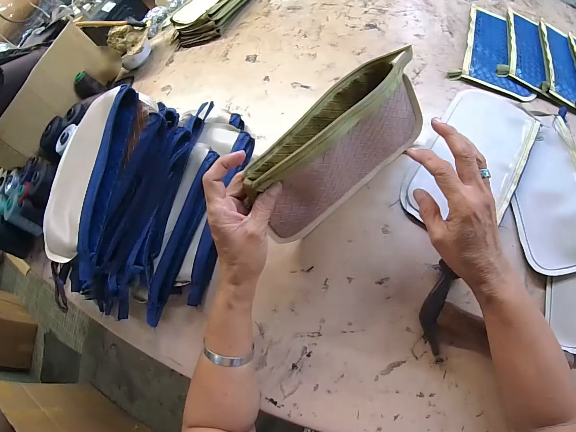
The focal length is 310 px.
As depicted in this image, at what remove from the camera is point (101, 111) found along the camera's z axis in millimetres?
330

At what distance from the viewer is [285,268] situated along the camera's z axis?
35.6cm

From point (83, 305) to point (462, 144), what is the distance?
1.910ft

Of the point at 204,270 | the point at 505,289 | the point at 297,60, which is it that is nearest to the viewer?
the point at 505,289

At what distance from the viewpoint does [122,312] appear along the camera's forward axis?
1.139 feet

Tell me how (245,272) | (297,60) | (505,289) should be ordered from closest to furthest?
(505,289), (245,272), (297,60)

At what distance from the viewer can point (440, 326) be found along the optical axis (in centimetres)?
27.2

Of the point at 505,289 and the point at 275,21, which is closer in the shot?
the point at 505,289

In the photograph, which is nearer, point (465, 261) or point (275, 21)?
point (465, 261)

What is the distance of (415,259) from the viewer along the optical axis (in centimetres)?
31.8

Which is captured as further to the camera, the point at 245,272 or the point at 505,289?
the point at 245,272

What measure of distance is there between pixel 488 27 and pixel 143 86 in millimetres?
693

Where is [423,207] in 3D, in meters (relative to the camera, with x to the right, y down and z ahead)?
(0.115, -0.009, 0.248)

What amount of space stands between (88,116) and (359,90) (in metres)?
0.338

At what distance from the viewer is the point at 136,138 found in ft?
1.059

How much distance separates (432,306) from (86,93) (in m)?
0.755

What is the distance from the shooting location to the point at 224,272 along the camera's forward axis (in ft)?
0.925

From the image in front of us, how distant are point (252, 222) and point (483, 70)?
1.292 feet

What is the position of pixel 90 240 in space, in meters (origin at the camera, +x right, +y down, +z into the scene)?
(-0.210, 0.022, 0.281)

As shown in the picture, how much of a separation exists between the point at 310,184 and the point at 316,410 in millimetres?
238

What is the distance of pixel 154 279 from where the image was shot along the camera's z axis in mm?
342

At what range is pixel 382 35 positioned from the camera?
0.447m

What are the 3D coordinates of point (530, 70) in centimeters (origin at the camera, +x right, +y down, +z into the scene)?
(36.2, -23.4, 32.9)
